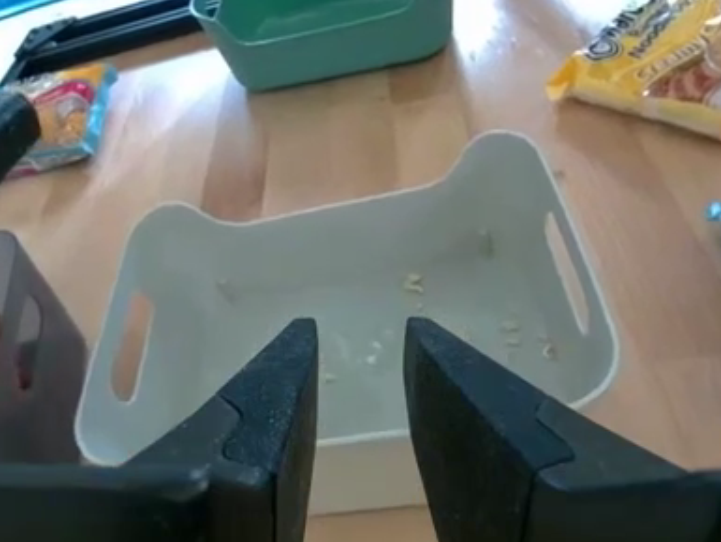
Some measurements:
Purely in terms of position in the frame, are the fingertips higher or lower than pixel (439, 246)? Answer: lower
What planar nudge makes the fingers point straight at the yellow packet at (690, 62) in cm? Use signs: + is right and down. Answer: [+21.3, -3.1]
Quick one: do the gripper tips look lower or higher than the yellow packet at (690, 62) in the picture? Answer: lower
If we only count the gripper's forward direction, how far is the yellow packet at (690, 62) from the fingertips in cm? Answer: 26.3
